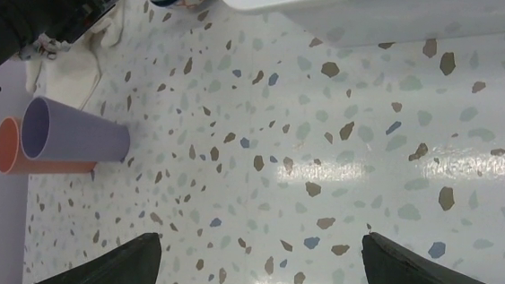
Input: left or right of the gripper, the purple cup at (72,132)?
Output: left
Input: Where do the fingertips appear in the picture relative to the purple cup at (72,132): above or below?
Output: below
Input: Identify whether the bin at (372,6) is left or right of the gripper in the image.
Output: right
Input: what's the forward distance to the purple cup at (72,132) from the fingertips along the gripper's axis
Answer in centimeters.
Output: approx. 28.4 cm
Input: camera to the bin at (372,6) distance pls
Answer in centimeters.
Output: approx. 24.6 cm
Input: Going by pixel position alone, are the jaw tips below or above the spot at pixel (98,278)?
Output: above
